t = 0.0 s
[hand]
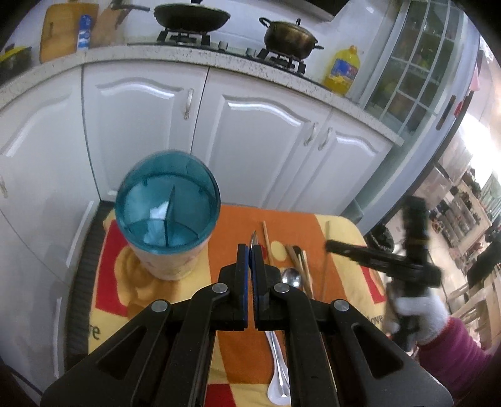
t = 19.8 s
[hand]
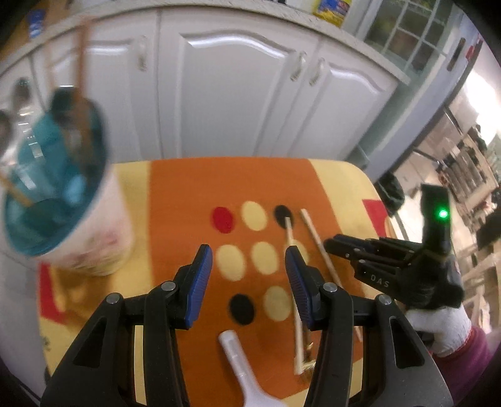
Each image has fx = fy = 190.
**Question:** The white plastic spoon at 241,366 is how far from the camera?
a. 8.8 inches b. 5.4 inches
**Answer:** b

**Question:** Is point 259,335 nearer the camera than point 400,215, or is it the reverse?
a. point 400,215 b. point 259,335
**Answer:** b

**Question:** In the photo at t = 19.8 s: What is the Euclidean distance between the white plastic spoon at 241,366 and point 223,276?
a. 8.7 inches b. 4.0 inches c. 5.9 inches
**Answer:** b

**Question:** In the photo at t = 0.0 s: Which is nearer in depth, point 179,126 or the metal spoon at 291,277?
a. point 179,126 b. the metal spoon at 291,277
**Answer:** b

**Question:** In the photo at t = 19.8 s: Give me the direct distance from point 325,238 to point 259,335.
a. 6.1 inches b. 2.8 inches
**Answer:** a

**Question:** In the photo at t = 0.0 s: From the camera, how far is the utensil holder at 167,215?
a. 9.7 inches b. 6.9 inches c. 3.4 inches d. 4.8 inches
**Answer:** a

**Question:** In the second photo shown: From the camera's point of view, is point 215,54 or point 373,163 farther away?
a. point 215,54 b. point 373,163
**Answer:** b

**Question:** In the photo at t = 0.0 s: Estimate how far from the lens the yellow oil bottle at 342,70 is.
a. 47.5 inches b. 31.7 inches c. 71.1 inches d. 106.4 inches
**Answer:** b

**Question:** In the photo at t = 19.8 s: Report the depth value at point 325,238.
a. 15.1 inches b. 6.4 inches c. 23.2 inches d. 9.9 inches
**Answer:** d

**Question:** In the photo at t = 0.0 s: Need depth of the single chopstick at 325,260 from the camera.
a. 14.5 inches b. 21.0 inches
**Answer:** a

